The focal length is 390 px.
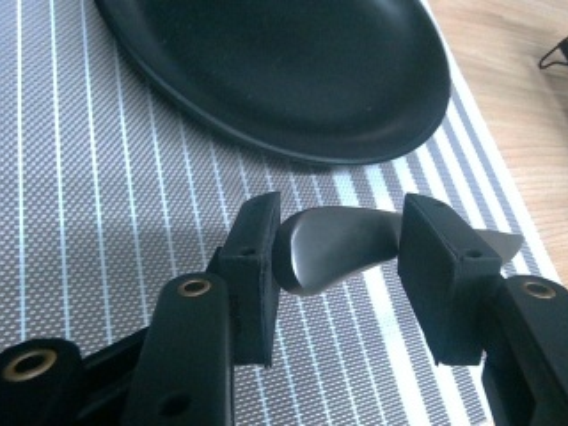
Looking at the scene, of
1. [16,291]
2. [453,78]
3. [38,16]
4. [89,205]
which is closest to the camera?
[16,291]

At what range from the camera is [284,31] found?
233 millimetres

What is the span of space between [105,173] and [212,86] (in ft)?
0.211

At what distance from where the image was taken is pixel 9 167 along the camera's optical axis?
0.154m

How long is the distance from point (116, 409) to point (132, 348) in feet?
0.034

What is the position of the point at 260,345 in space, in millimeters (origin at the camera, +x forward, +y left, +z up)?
(83, 5, -28)

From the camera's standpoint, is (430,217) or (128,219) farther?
(128,219)

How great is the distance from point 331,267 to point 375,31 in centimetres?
22.1

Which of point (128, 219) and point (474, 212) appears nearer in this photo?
point (128, 219)

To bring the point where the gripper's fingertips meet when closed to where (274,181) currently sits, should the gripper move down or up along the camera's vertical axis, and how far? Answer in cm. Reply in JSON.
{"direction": "up", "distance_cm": 2.3}

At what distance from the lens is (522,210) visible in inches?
10.23

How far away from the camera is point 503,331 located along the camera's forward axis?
0.221 ft

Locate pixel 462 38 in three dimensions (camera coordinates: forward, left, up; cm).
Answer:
(32.7, -15.7, 15.4)

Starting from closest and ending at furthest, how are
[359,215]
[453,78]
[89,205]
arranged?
1. [359,215]
2. [89,205]
3. [453,78]

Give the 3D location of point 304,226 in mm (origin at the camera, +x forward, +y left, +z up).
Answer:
(97, -5, -3)

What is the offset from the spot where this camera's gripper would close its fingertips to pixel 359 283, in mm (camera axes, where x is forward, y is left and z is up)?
(76, -21, -27)

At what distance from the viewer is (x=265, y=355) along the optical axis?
8.4 cm

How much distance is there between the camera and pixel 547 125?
32.1 cm

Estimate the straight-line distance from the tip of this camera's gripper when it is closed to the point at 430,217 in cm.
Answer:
2.9

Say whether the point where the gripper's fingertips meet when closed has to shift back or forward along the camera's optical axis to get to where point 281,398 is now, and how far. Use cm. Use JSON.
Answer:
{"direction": "forward", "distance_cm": 4.1}

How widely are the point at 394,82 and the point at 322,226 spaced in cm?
17.9

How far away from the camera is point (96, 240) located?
0.506 ft

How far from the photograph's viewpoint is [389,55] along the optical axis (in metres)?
0.256

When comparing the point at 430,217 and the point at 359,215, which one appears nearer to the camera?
the point at 430,217

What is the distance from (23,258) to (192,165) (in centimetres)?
7.5

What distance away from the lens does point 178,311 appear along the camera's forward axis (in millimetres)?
66

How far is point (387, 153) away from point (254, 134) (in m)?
0.070
